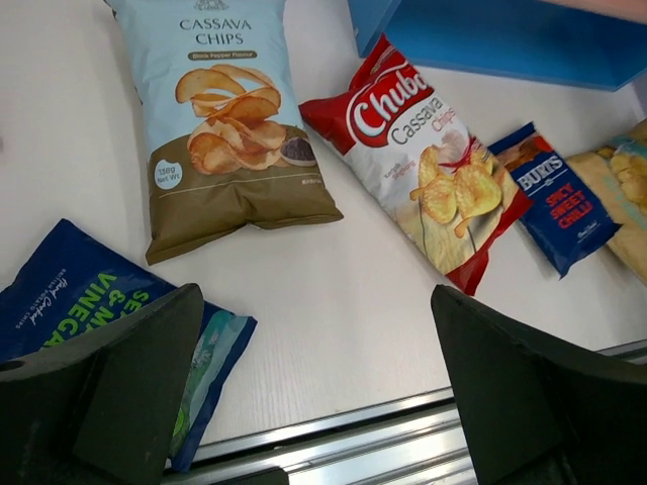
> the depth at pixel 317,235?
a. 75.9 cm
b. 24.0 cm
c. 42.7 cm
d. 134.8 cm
c.
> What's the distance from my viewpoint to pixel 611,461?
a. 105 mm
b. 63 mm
b.
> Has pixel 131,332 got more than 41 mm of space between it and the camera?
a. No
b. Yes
b.
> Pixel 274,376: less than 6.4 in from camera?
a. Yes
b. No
b.
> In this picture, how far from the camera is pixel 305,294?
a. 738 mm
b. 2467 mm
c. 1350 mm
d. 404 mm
d.
